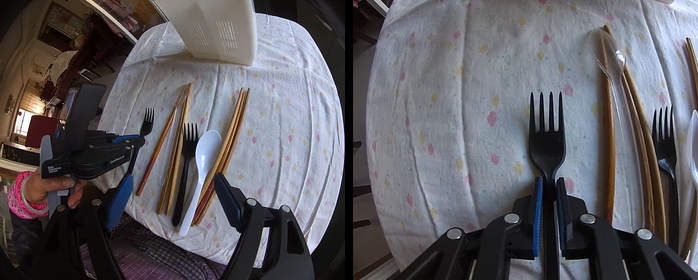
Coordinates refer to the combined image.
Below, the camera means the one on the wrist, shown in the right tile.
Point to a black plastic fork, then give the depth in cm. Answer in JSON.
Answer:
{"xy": [546, 140], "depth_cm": 12.8}

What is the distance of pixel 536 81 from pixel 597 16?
3.58 inches

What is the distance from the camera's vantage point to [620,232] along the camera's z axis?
0.068 metres

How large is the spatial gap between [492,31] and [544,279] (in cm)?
21.9

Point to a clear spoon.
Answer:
[606, 56]

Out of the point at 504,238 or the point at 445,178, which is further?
the point at 445,178

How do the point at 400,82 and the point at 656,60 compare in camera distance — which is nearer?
the point at 656,60

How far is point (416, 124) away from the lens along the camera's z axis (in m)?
0.142

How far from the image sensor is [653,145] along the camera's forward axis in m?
0.121

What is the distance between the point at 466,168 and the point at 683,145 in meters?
0.187

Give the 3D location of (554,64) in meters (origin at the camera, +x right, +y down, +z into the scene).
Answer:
(0.022, -0.059, 0.134)

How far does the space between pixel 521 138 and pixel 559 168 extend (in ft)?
0.116

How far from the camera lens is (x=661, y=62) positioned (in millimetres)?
124

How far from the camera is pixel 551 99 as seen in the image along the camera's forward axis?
0.426 feet

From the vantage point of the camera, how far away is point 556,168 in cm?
12.4

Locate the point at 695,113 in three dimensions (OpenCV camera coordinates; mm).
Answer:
(162, -26, 118)

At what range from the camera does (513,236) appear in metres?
0.074

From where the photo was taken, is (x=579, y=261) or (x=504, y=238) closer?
(x=504, y=238)

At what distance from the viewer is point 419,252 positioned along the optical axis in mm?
135
